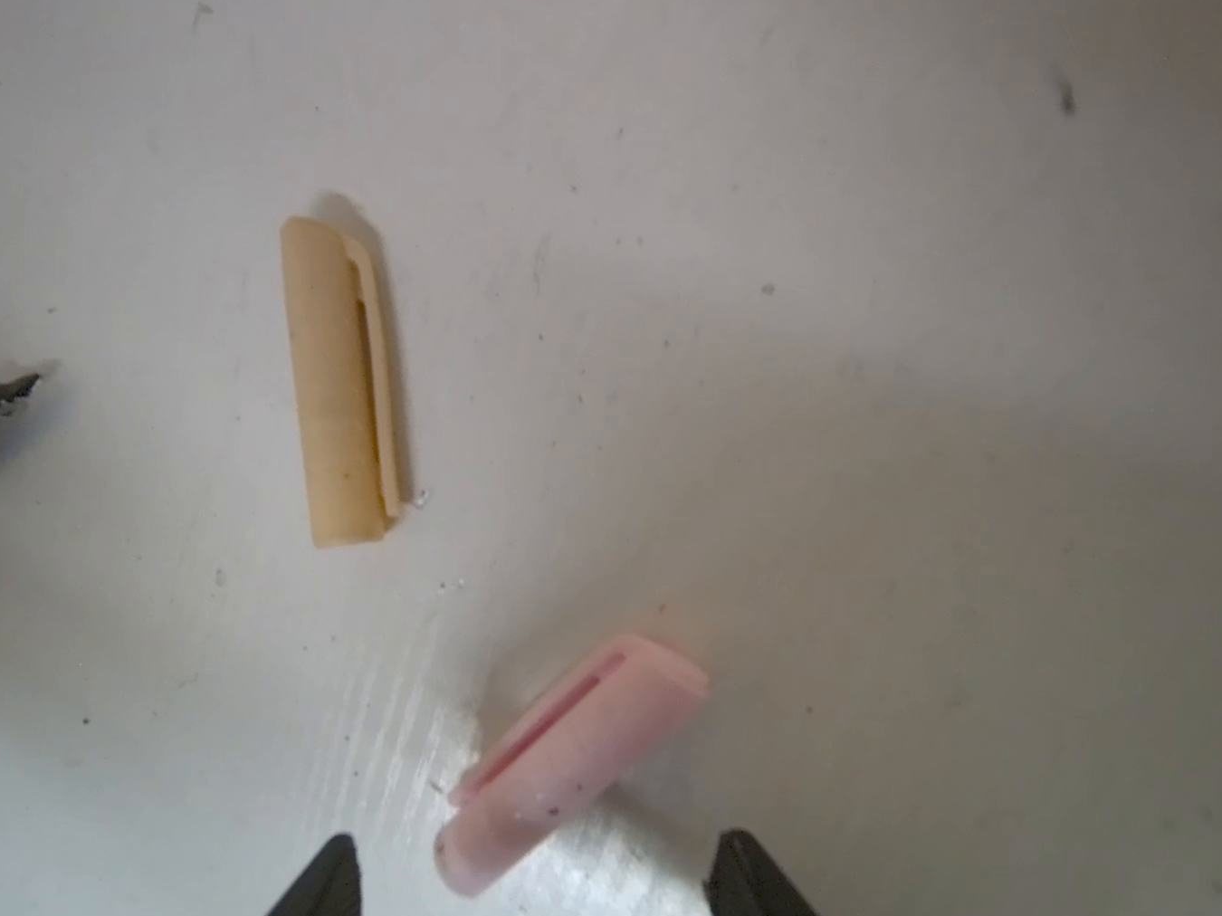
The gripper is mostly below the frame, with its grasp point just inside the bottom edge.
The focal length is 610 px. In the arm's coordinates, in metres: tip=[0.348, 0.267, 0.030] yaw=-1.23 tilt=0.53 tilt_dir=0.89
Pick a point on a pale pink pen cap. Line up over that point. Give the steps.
Pale pink pen cap: pixel (634, 691)
Where the gripper would land: (551, 831)
Gap right in the picture ≈ 0.014 m
Gap up in the picture ≈ 0.024 m
Picture right, in the arm's axes = (cos(yaw), sin(yaw)) = (cos(-1.23), sin(-1.23)) = (0.334, -0.942)
Picture up, in the arm's axes = (-sin(yaw), cos(yaw)) = (0.942, 0.334)
Move = gap right * picture right + gap up * picture up = 0.014 * (0.334, -0.942) + 0.024 * (0.942, 0.334) = (0.027, -0.005) m
Target = tip + move = (0.348, 0.267) + (0.027, -0.005) = (0.375, 0.262) m
Distance to move = sqrt(0.027^2 + (-0.005)^2) = 0.027 m
Lined up to begin with (within 0.02 m)? 0.027 >= 0.02, so no
